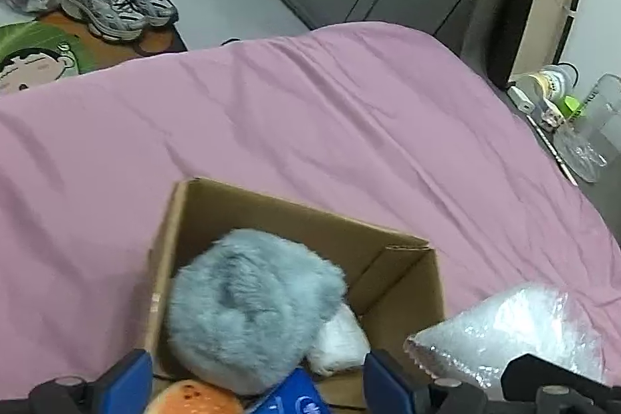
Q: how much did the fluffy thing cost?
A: can't tell from the photo
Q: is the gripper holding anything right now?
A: no, its jaws are open and it doesn't seem to be holding anything.
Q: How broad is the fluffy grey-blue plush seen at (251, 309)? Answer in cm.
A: 8.0
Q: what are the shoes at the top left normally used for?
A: wearing on your feet
